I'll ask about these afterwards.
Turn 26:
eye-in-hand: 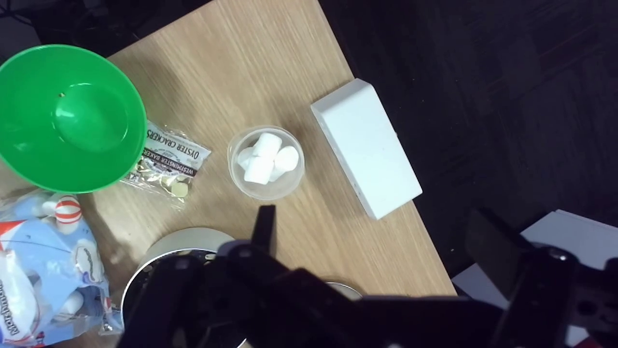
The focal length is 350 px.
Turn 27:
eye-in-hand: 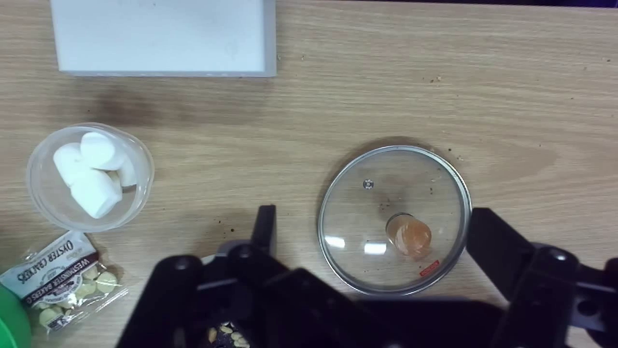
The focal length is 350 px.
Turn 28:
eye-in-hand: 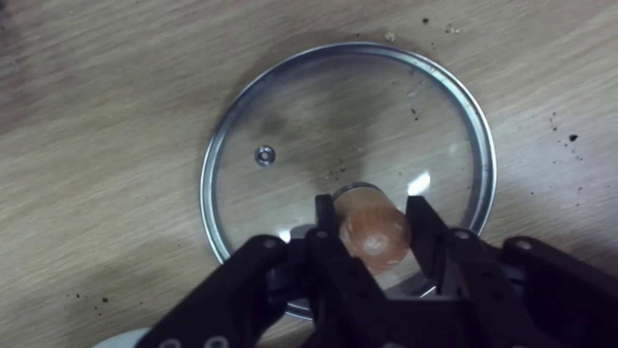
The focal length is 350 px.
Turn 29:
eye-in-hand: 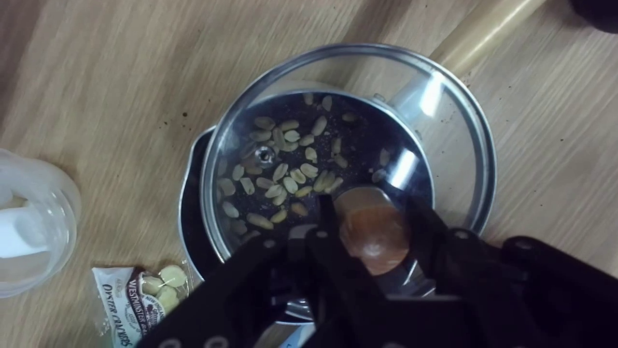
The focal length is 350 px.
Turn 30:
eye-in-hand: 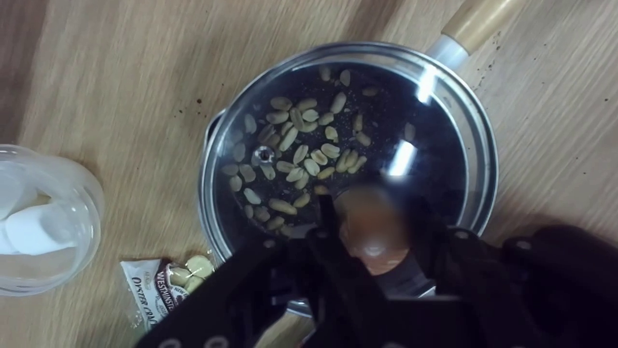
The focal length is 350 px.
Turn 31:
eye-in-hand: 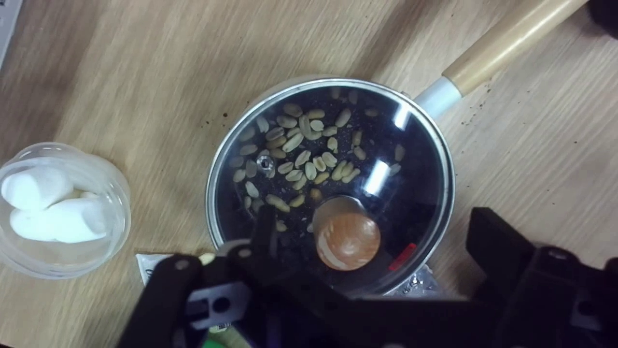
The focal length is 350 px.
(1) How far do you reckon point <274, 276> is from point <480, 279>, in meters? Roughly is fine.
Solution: It comes to 0.4 metres.
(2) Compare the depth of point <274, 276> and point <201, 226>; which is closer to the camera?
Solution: Should be point <274, 276>.
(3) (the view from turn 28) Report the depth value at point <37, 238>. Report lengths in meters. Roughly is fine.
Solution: I'd say 0.2 metres.
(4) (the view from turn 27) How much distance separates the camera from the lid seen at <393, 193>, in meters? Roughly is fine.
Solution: 0.4 metres.
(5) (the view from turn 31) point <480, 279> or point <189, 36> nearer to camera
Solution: It's point <189, 36>.
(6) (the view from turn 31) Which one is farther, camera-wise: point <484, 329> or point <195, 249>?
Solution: Point <195, 249> is the more distant one.
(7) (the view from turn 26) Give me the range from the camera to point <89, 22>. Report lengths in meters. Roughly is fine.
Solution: Its depth is about 0.4 metres.
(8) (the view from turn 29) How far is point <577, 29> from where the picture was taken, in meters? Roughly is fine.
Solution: About 0.3 metres.
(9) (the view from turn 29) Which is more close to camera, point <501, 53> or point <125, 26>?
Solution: I'd say point <125, 26>.
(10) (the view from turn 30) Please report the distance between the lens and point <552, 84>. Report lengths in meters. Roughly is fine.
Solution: It's about 0.3 metres away.
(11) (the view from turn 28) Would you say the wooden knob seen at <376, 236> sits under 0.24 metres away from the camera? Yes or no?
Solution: Yes
